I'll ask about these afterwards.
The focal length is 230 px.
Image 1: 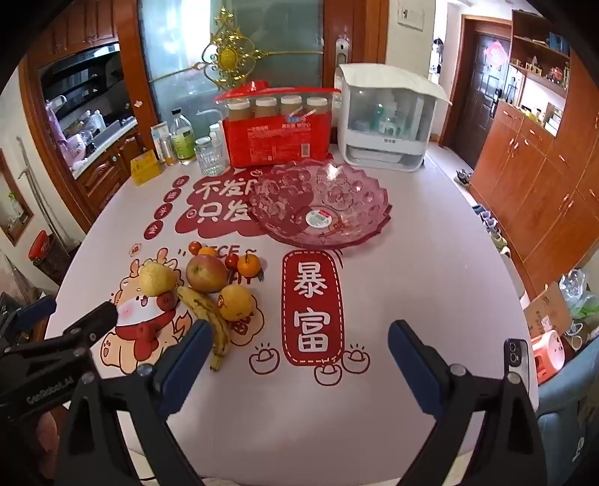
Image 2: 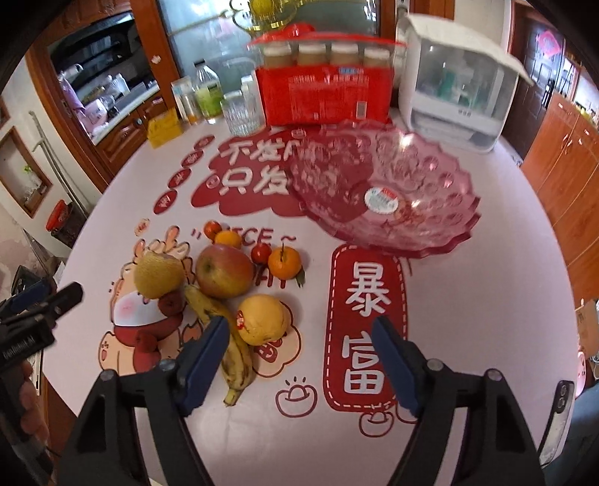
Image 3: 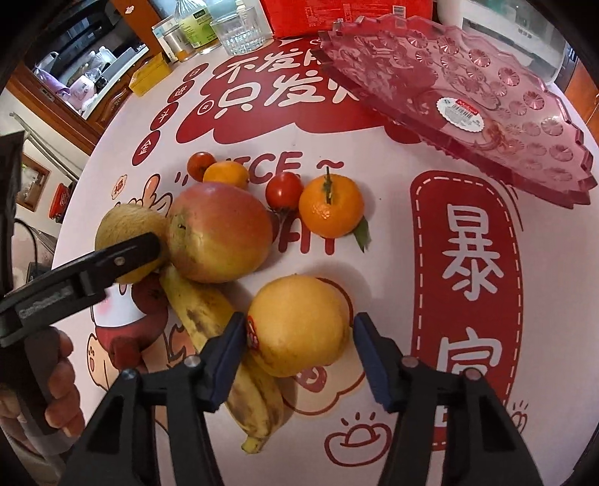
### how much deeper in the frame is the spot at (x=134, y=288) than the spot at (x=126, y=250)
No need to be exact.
The spot at (x=134, y=288) is farther by 4 centimeters.

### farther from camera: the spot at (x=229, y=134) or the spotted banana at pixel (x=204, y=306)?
It would be the spot at (x=229, y=134).

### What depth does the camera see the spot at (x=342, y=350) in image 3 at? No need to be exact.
Estimated at 11 centimeters.

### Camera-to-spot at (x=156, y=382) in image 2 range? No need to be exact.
Estimated at 6 centimeters.

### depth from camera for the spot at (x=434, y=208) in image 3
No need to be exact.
It's about 14 centimeters away.

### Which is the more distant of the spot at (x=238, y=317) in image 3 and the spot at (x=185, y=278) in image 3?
The spot at (x=185, y=278) in image 3 is the farther one.

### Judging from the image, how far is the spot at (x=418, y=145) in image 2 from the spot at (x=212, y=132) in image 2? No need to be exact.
About 48 centimeters.

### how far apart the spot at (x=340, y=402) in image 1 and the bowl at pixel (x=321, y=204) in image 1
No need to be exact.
Somewhere around 39 centimeters.

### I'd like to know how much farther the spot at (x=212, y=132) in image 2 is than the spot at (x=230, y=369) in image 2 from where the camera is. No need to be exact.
My estimate is 29 centimeters.

